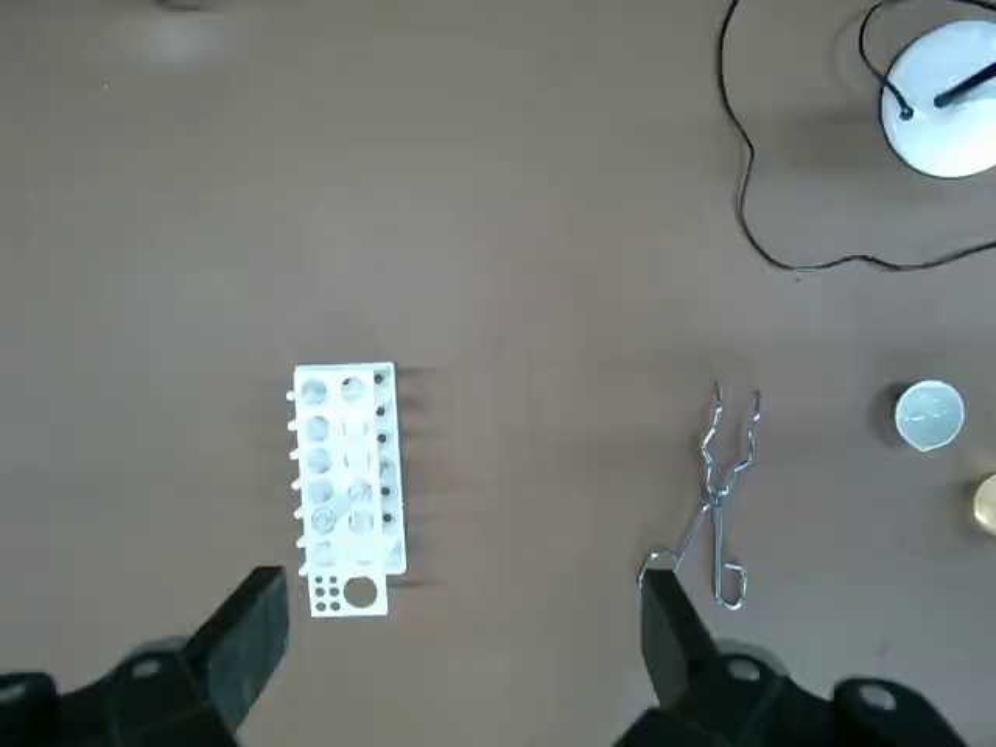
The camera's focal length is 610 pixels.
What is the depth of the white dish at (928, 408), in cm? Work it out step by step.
Real span ≈ 6.7 cm
Edge pixels: (904, 439), (954, 390)
Span in the image = sqrt((954 - 904)^2 + (439 - 390)^2) = 70 px
Distance = focal length * real span / span in the image = 610 * 6.7 / 70 = 58.4 cm
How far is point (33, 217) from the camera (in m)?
0.606
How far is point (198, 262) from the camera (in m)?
0.606
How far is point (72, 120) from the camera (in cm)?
59.5
